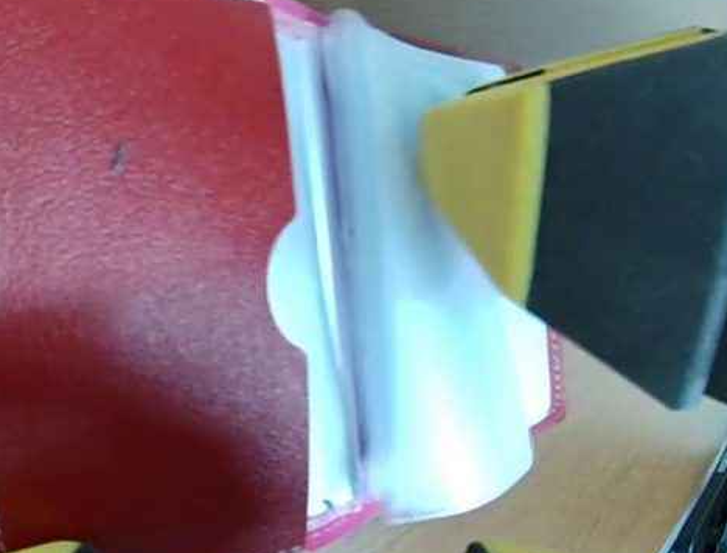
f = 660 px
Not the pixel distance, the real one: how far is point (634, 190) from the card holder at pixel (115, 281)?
~76 millimeters
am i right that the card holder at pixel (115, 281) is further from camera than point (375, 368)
No.
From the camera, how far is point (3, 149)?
Maybe 80 millimeters.
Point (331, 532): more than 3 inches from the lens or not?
Yes.
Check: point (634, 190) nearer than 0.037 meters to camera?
No.
